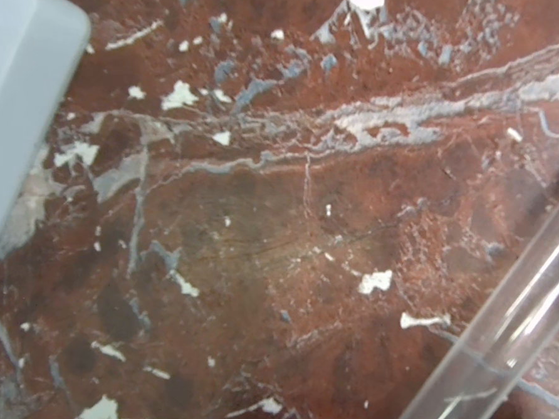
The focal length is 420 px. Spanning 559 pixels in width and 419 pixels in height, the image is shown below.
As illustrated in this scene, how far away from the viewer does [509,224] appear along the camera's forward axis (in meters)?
0.092

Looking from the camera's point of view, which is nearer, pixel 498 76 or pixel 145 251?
pixel 498 76

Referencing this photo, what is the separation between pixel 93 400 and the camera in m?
0.125

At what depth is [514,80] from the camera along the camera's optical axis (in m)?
0.092

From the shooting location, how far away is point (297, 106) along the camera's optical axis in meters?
0.108

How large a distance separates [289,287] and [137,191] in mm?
47

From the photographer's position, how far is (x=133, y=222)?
4.77 inches

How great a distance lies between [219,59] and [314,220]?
0.150 feet

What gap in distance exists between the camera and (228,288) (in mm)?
114

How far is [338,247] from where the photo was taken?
0.105m

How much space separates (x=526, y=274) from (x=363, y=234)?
0.040 metres

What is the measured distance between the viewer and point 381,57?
102 mm

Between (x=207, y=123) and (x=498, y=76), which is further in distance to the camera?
(x=207, y=123)

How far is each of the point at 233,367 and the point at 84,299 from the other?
44 millimetres

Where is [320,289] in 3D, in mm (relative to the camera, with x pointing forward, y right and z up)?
(106, 11, -19)

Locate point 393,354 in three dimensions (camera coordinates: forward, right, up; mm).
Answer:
(101, 29, -34)

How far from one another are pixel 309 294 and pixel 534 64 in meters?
0.076

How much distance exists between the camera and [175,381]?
11.8 cm

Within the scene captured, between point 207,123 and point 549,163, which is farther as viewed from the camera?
point 207,123

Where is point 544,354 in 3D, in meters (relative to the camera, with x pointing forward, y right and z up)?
(0.090, 0.063, -0.033)

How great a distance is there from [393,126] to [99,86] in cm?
7.8
